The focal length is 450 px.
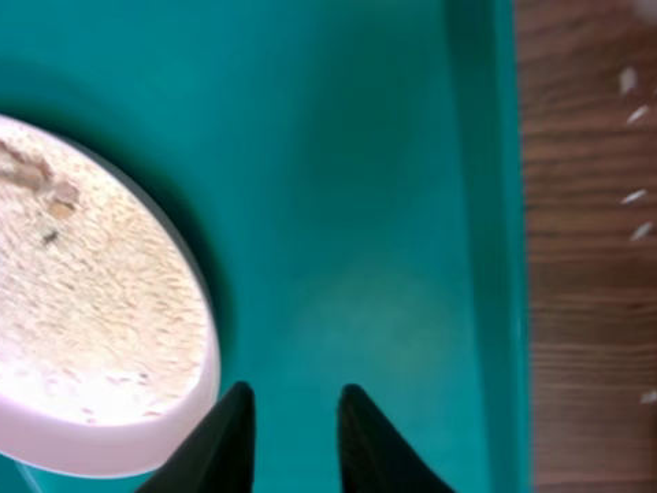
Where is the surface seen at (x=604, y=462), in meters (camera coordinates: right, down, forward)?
(0.123, 0.097, 0.207)

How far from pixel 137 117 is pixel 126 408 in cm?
14.8

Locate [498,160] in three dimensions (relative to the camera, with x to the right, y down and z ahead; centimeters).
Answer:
(5.8, -2.9, 15.6)

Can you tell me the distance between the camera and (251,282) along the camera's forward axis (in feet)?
0.623

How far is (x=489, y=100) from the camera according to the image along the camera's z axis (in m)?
0.149

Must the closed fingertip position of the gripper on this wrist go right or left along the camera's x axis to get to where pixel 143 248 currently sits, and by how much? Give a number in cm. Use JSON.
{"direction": "left", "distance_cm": 6.9}

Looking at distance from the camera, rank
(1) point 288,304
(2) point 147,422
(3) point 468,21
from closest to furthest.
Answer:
(3) point 468,21 → (1) point 288,304 → (2) point 147,422

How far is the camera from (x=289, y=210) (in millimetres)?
175

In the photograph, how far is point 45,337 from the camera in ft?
0.671

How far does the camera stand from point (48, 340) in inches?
8.06

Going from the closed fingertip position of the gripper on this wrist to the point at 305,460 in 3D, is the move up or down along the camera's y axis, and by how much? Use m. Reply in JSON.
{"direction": "down", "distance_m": 0.076}

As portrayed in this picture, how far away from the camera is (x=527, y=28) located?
0.142m

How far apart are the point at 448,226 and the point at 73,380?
0.197 meters

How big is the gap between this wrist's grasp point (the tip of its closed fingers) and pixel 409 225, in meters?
0.096

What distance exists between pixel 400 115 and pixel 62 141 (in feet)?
0.412

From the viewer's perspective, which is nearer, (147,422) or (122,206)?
(122,206)

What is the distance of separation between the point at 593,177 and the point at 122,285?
188mm

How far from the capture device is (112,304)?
0.192m

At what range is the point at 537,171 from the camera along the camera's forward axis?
0.159 m

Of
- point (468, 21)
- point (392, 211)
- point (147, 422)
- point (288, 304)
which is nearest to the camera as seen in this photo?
point (468, 21)

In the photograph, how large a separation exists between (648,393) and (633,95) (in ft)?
0.398

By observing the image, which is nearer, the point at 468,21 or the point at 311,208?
the point at 468,21

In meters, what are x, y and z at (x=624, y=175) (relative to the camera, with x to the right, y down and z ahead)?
(0.100, -0.024, 0.157)

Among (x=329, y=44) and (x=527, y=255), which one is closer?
(x=329, y=44)

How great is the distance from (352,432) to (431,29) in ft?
0.407

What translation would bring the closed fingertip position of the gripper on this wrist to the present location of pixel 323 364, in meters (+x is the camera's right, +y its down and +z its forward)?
(0.005, 0.019, 0.108)

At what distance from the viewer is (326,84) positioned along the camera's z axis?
15.4 cm
